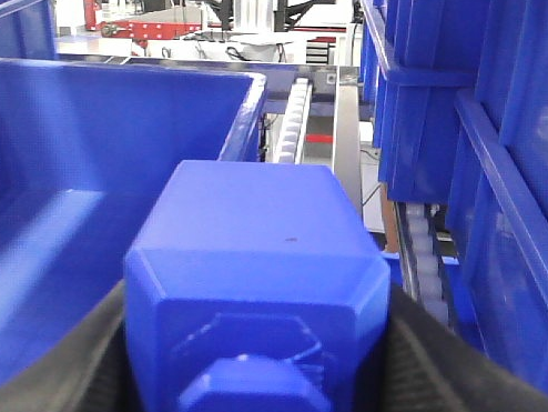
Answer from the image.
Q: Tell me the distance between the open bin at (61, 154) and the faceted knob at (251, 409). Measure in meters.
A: Approx. 0.663 m.
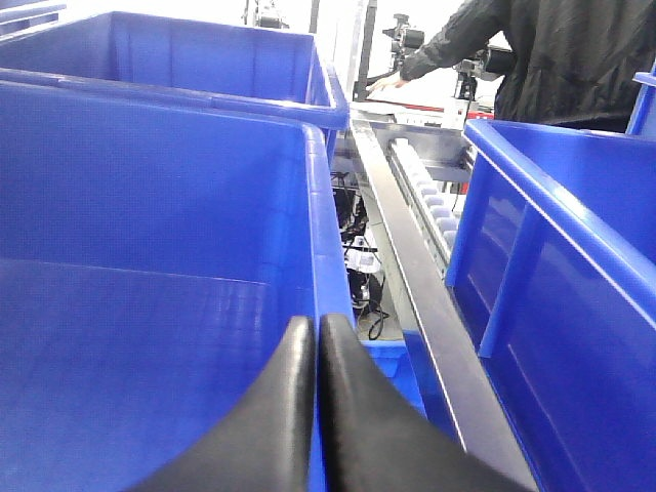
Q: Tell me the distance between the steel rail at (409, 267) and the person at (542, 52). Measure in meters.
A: Approx. 0.887 m.
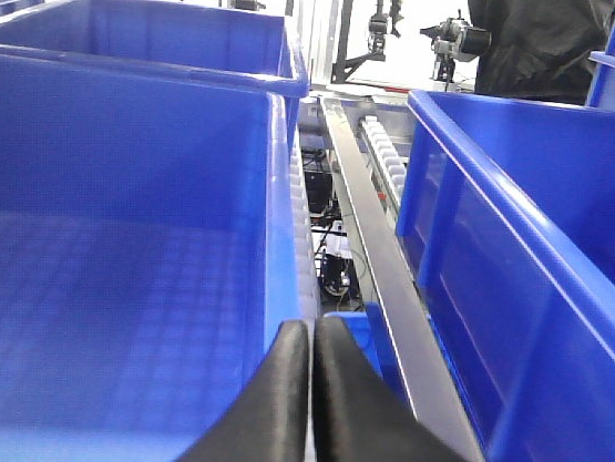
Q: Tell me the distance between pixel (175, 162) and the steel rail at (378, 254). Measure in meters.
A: Approx. 0.219 m.
